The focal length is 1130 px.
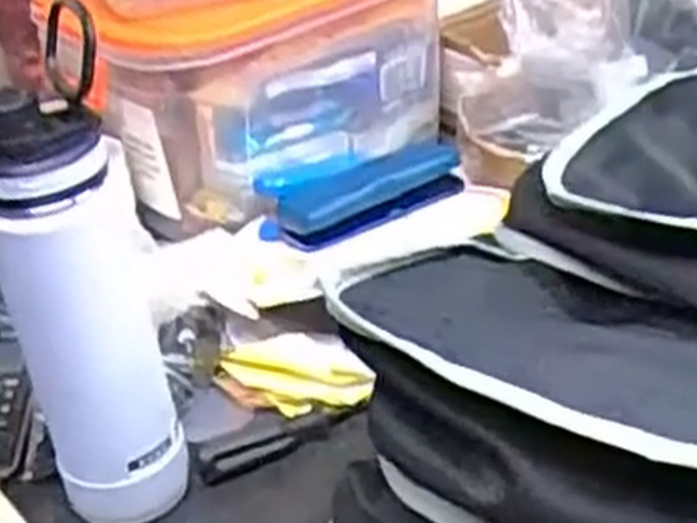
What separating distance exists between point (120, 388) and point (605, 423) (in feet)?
1.063

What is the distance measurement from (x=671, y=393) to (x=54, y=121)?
345 millimetres

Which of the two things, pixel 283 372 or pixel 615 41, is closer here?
pixel 283 372

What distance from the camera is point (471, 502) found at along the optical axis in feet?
1.633

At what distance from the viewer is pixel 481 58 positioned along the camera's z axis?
3.468 feet

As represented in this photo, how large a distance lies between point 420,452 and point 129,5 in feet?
1.705

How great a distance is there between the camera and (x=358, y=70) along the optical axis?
97.4 centimetres

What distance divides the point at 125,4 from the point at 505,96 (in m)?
0.331

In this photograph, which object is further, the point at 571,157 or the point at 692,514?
the point at 571,157

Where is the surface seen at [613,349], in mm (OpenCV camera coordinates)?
(113, 37, 475)

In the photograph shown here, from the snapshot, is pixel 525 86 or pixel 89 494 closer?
pixel 89 494

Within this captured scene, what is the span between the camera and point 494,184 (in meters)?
0.942

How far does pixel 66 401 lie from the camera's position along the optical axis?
2.194 feet

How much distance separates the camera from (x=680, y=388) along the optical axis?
44.1 cm

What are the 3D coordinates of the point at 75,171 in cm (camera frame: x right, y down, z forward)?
(-13.8, -4.5, 58.5)

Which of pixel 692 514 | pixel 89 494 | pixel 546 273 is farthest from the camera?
pixel 89 494

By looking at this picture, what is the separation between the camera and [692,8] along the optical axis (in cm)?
92.7

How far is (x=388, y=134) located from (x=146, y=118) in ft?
0.764

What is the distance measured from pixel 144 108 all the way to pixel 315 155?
0.154m

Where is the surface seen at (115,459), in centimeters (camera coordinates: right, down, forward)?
(-13.6, 11.6, 67.2)

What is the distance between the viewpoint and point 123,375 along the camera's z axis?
2.151ft

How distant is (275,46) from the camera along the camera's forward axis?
2.982 feet

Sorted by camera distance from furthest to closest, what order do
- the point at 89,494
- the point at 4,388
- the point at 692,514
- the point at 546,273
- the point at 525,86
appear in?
the point at 525,86, the point at 4,388, the point at 89,494, the point at 546,273, the point at 692,514
